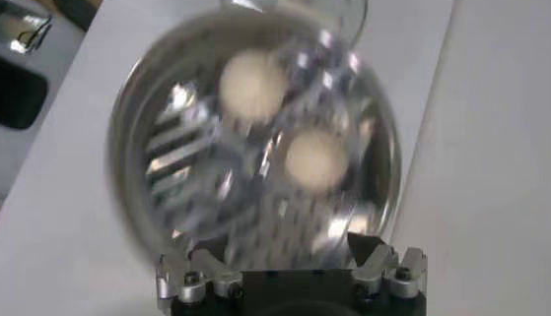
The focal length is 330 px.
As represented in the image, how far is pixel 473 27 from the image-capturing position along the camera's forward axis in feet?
2.24

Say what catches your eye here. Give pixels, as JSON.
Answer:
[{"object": "steamer", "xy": [124, 143]}]

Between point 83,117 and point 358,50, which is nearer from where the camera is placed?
point 83,117

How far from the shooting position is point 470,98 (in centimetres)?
66.0

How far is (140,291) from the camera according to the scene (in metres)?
0.47

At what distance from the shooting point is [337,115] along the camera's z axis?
380 millimetres

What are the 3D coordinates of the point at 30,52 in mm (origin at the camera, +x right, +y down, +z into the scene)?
(-707, -303, 951)

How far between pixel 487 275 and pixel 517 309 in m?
0.10

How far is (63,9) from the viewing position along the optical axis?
115.1 cm

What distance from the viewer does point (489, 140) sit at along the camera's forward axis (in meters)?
0.65

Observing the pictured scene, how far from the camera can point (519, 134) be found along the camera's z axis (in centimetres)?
67.0

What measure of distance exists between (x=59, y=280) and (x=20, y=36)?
902 millimetres

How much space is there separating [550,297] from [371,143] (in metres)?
0.61

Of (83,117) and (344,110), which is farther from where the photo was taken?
(83,117)

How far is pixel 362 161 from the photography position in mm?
378

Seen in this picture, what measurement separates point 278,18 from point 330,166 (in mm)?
172

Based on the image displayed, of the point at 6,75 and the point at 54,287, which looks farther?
the point at 6,75

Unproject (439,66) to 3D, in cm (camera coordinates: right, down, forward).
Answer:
(33.6, -18.8, 66.6)
